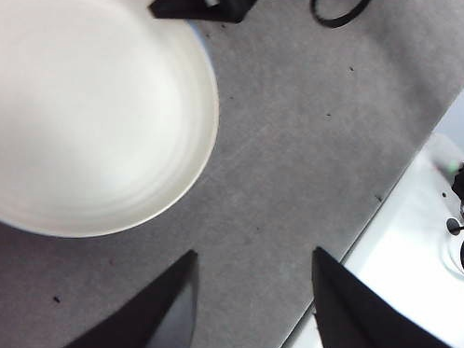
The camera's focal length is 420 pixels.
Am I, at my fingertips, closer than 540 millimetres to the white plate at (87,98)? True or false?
true

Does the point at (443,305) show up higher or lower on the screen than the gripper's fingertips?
lower

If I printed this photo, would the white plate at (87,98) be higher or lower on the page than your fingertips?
higher

